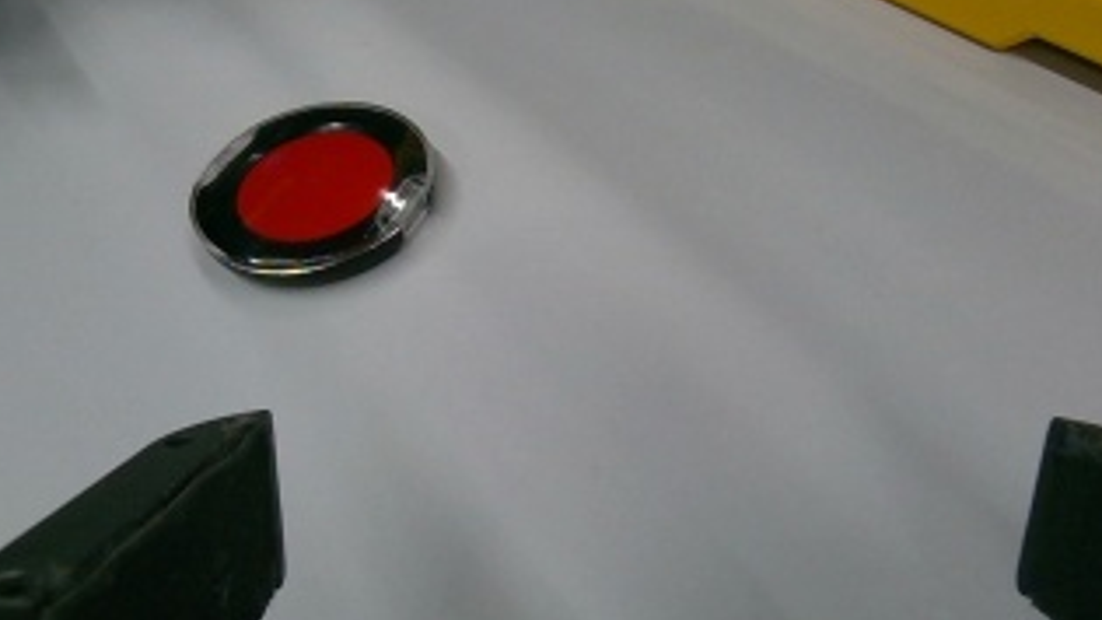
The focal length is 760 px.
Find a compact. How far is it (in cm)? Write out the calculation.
Position in the image: (313, 190)
Edge pixels: (194, 192), (432, 192)
Span in the image = 432 - 194 = 238 px
Actual span: about 6.2 cm
Distance = focal length * actual span / span in the image = 760 * 6.2 / 238 = 19.8 cm
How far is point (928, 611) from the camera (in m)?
0.129
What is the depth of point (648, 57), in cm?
22.6
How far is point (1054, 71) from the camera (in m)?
0.210
